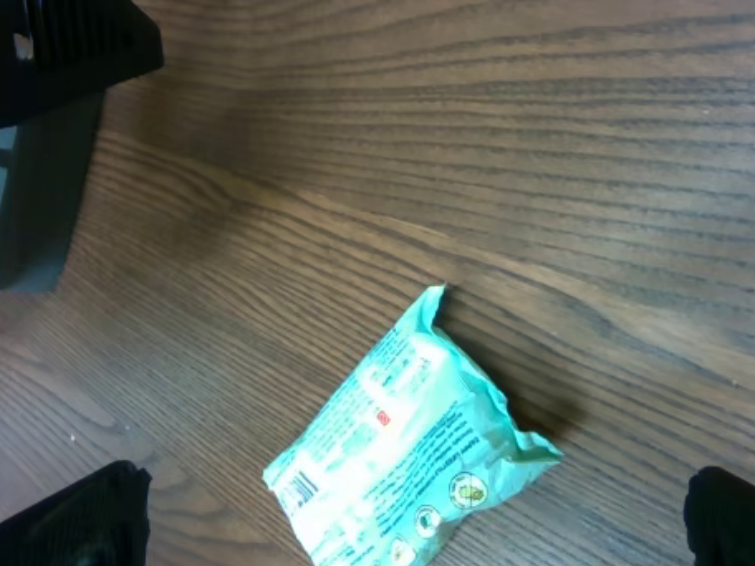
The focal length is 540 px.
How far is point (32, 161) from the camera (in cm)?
30.7
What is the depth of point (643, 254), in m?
0.178
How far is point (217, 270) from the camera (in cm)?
27.8
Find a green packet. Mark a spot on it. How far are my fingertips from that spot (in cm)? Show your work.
Where the fingertips would meet: at (429, 492), depth ≈ 9.5 cm
Green packet: at (411, 455), depth ≈ 17.9 cm
Ahead = object depth - fingertip depth = 17.9 - 9.5 = 8.4 cm
Right of the fingertips ≈ -0.6 cm
Down from the fingertips ≈ 1.9 cm
Distance = √(ahead² + right² + down²) = √(8.4² + (-0.6)² + 1.9²) = 8.6 cm
